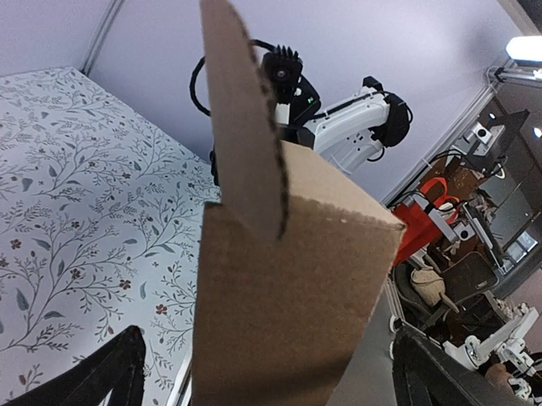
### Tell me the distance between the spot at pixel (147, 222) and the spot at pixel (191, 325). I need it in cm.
20.2

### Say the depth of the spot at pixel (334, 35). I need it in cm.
65.2

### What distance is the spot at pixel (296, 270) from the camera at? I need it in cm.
7.0

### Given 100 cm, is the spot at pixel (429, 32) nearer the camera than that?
yep

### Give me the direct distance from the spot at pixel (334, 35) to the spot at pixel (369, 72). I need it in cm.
13.3

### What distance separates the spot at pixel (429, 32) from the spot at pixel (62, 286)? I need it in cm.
94.3

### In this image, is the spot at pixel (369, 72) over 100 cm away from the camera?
nope

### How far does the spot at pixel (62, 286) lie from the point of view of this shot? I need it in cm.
29.3

